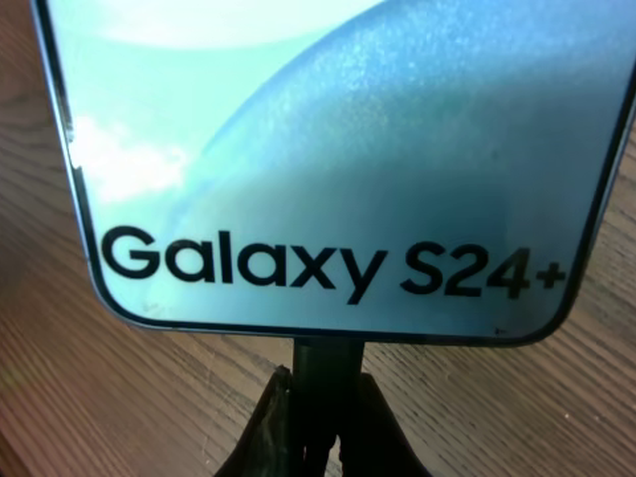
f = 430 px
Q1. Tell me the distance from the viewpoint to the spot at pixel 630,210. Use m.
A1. 0.15 m

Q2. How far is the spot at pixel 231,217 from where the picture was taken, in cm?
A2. 6 cm

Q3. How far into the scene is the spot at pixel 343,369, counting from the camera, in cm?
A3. 8 cm

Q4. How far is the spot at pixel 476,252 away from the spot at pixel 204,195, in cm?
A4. 4 cm

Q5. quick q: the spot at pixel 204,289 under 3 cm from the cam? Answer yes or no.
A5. no

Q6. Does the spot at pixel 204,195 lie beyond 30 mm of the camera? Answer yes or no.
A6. yes

